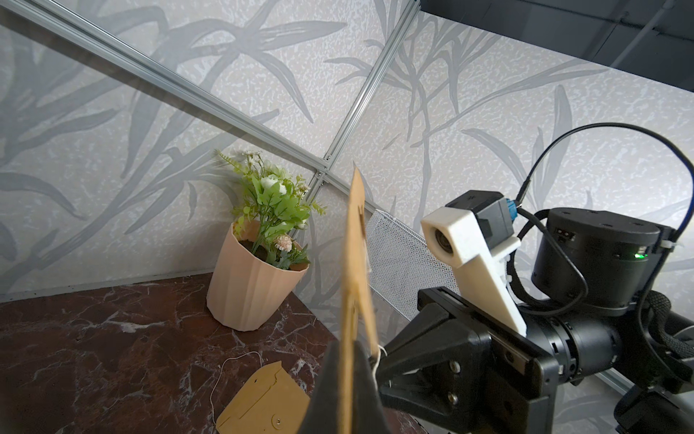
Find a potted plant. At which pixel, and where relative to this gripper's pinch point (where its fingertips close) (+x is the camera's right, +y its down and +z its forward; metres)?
[255,286], offset (-0.186, 0.085, 0.406)

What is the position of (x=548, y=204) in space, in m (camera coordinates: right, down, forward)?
(0.515, -0.026, 0.615)

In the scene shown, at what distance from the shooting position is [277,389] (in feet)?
1.589

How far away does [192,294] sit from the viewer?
567mm

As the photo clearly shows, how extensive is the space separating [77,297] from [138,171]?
22.5 cm

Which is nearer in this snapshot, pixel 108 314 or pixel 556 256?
pixel 556 256

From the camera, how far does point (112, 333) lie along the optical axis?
0.402 metres

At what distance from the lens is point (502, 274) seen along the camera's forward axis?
0.524 feet

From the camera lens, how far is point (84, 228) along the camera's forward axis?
425 millimetres

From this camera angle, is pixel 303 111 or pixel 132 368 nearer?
pixel 132 368

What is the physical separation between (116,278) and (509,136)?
39.17 inches

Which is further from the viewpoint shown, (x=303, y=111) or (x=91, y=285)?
(x=303, y=111)

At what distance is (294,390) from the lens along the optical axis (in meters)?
0.505

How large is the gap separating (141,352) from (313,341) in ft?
1.237

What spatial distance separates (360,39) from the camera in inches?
27.63

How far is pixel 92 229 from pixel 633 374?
72.6 cm

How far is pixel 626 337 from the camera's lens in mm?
189

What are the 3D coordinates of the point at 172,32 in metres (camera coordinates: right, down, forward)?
(-0.273, -0.271, 0.382)
